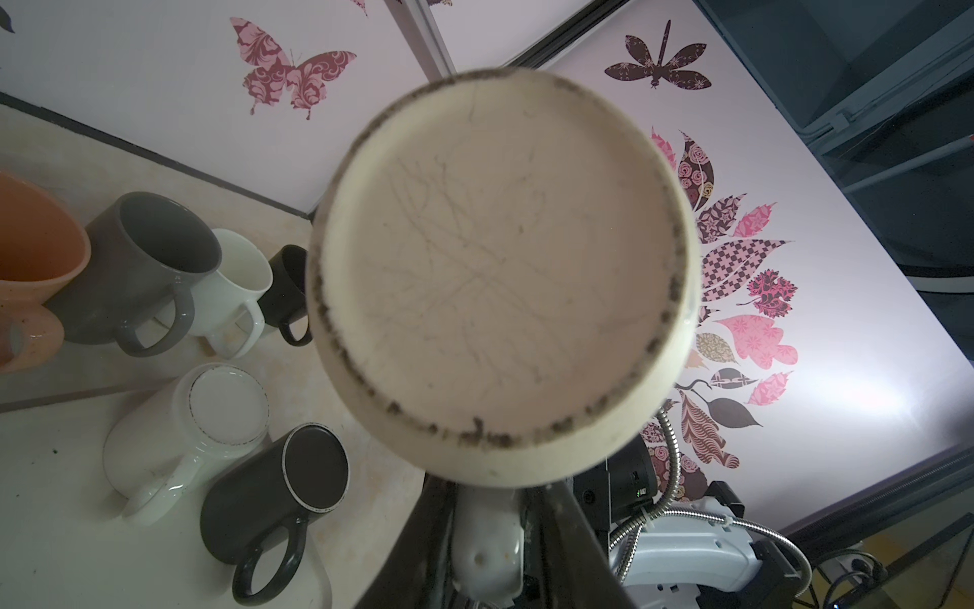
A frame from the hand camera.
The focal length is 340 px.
Prompt: xyz of the handle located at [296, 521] relative to the camera, in centimeters, axes x right, y down, z forward.
Response: (-17.0, 18.6, 29.2)

